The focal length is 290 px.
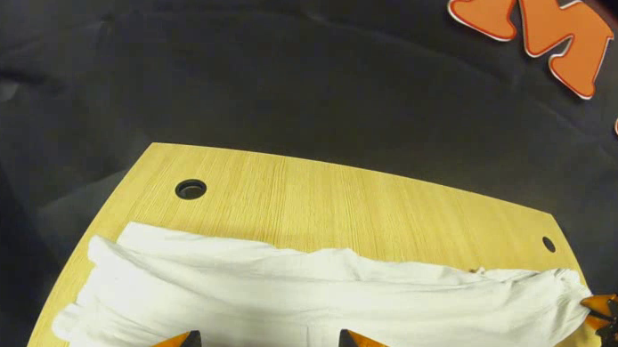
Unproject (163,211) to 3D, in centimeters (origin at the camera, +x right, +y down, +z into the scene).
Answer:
(-22.5, 6.0, 39.7)

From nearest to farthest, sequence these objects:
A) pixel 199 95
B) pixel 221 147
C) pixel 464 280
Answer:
pixel 464 280 < pixel 199 95 < pixel 221 147

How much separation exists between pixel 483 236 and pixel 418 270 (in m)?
0.214

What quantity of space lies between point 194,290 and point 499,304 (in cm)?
44.6

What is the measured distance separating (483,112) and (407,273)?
33.0 centimetres

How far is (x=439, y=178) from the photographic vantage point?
22.09 inches

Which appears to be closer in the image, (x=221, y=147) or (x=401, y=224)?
(x=401, y=224)

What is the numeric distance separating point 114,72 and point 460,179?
702 mm

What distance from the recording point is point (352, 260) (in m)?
0.363

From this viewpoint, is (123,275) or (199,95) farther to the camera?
(199,95)

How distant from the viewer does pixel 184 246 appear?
0.341 m

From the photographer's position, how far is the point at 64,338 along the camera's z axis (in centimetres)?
17.8

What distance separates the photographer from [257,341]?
0.810 ft

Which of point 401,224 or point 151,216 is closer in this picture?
point 151,216

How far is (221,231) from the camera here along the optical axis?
382 millimetres

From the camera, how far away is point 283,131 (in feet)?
1.689

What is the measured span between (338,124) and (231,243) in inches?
11.33

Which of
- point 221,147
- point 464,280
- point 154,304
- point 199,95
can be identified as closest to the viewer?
point 154,304

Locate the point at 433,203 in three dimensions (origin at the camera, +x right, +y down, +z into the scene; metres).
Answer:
(0.250, 0.057, 0.532)

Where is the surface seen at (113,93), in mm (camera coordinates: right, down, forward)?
(-343, -188, 418)

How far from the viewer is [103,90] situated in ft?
1.319

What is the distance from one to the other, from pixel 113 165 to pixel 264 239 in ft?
1.296

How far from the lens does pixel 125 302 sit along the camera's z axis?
24.7 centimetres
